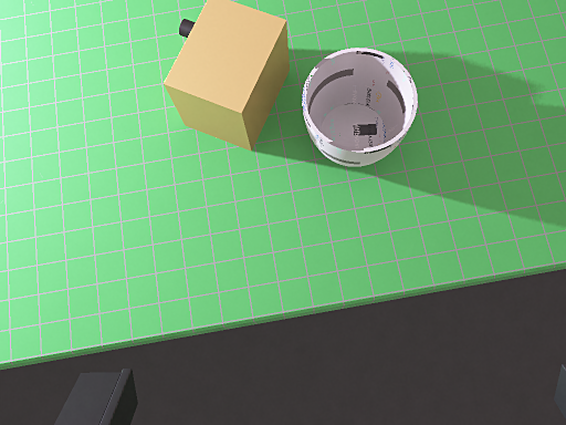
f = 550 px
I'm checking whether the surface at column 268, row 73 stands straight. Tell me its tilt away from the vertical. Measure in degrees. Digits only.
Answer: 0
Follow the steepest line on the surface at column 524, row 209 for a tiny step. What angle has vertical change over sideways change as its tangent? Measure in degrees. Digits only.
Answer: 0
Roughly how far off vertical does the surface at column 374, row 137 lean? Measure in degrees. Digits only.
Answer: 90
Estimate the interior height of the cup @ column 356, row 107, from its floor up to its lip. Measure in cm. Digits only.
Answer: 6
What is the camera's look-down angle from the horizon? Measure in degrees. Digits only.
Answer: 74
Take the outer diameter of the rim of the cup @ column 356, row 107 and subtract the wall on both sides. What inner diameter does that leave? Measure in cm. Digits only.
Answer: 7
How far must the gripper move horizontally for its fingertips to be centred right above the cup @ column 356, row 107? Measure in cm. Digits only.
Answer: 19
